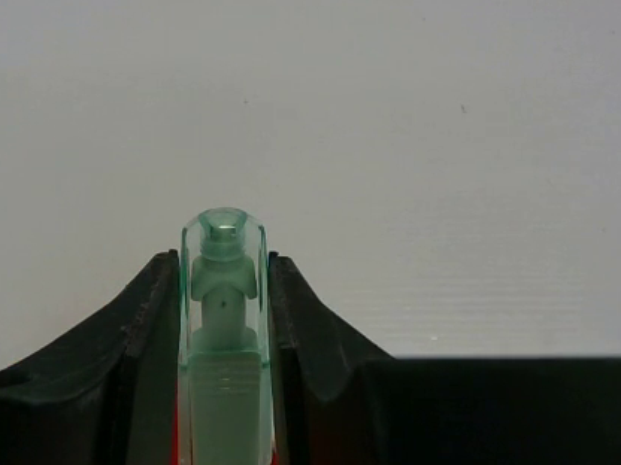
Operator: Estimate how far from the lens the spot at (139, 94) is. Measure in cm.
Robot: 36.6 centimetres.
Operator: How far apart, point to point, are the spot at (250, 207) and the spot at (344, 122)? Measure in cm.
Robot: 8.0 centimetres.
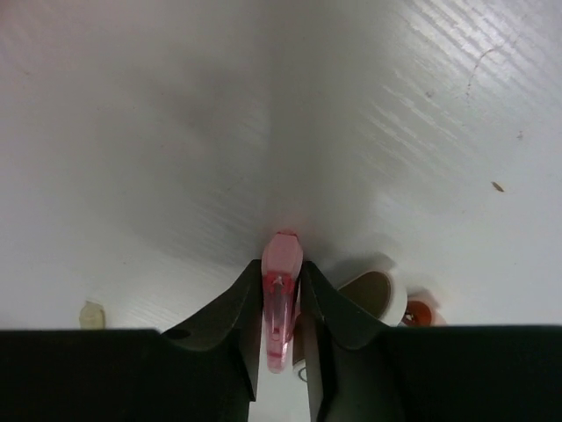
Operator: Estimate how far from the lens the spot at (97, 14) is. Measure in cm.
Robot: 9.5 centimetres.
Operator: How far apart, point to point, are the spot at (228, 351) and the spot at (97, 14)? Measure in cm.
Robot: 9.7 centimetres.
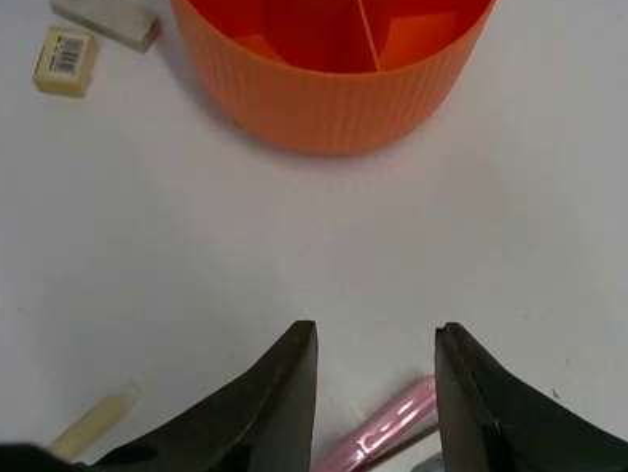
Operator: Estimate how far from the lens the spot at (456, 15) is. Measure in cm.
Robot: 33.2 centimetres.
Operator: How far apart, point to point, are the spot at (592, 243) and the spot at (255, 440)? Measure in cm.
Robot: 28.9 centimetres.
